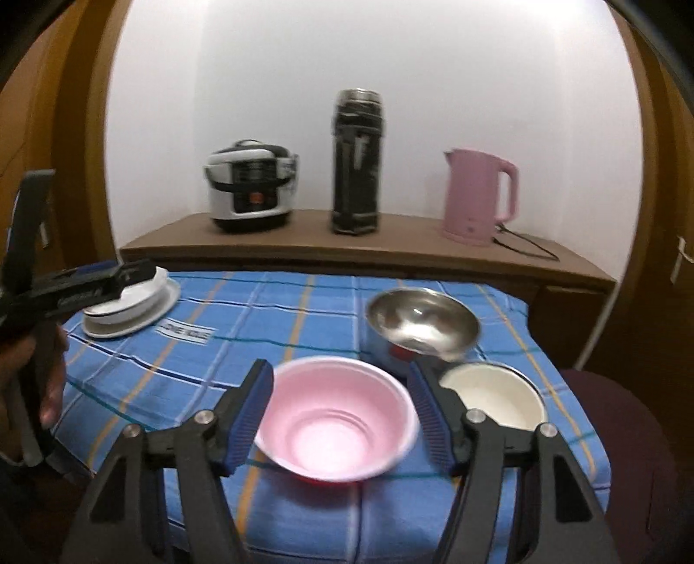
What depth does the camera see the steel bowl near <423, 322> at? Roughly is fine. 30 centimeters.
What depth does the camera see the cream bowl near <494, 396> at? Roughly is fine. 21 centimeters.
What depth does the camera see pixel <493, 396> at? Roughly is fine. 21 centimeters.
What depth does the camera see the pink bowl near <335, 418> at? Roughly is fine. 21 centimeters.
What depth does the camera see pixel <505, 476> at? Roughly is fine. 15 centimeters.
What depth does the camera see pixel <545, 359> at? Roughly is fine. 28 centimeters.
